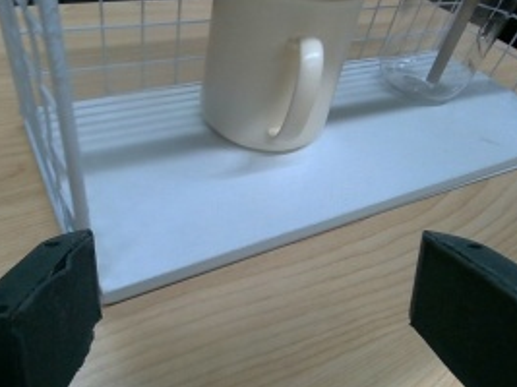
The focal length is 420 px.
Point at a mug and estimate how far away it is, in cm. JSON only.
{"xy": [279, 37], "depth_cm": 20.9}
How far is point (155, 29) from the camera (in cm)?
39.8
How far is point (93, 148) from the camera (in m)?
0.249
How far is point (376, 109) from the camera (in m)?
0.318
